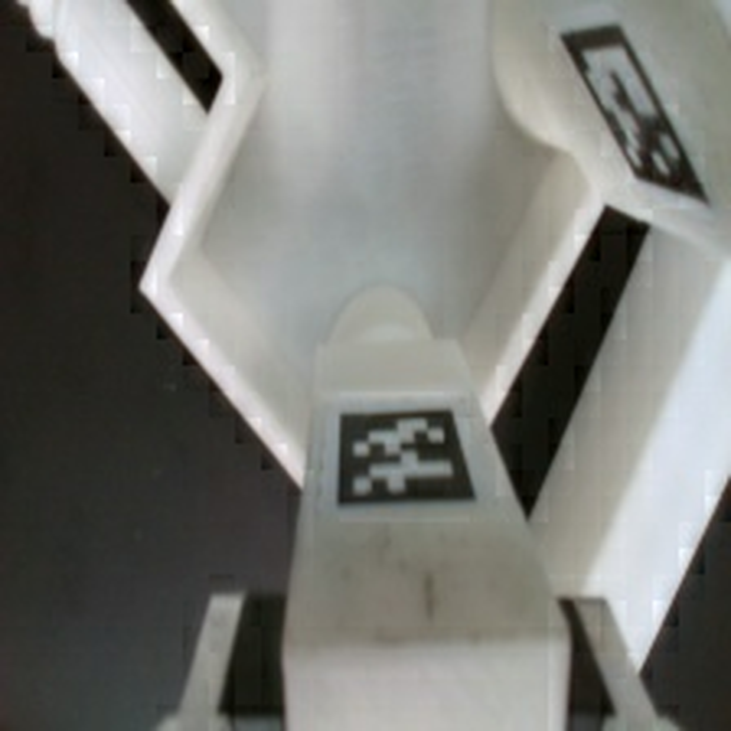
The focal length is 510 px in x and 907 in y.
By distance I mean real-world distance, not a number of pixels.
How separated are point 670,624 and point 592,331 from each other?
0.205ft

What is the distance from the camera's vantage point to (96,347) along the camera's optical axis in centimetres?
14.3

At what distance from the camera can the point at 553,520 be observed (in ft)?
0.48

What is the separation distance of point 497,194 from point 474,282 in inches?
0.58

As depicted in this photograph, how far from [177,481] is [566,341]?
4.53 inches

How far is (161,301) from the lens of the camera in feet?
0.39

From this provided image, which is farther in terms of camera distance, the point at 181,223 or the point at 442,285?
the point at 442,285

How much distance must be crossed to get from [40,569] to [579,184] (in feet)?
0.53

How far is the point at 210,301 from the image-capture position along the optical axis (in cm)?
13.1

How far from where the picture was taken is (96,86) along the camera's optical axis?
120mm

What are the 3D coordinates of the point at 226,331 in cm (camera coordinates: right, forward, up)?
(-3.6, 13.0, 0.4)

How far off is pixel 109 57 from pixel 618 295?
0.14 m

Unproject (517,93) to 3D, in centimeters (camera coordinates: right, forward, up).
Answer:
(3.5, 12.5, 3.6)

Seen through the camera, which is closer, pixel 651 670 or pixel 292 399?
pixel 292 399

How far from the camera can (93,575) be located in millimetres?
154

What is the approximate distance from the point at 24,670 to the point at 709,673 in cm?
21.6

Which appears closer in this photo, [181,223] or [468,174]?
[181,223]

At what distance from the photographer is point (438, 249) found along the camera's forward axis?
0.14 metres

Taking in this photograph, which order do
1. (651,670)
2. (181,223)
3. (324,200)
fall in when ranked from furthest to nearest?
(651,670), (324,200), (181,223)

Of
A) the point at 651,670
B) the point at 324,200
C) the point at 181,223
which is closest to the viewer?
the point at 181,223

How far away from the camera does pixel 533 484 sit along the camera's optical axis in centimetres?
15.6

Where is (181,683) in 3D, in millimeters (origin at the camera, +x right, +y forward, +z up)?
(-59, 161, -57)

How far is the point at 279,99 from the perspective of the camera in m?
0.13
